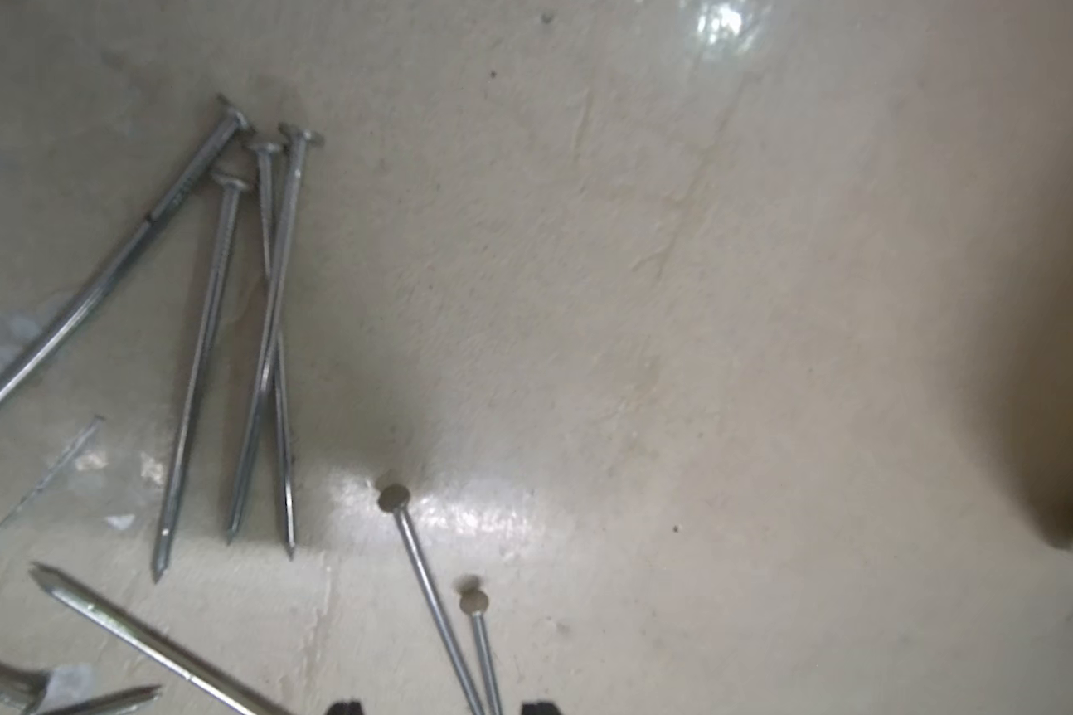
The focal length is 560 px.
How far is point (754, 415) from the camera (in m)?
0.14
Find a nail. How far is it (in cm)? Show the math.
Pixel: (232, 186)
Endpoints: (178, 521), (231, 176)
Apparent span = √((231 - 178)² + (521 - 176)²) = 349 px
True span ≈ 6.1 cm
Depth = focal length × true span / apparent span = 560 × 6.1 / 349 = 9.8 cm
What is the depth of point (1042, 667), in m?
0.22
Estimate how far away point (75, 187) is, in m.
0.09
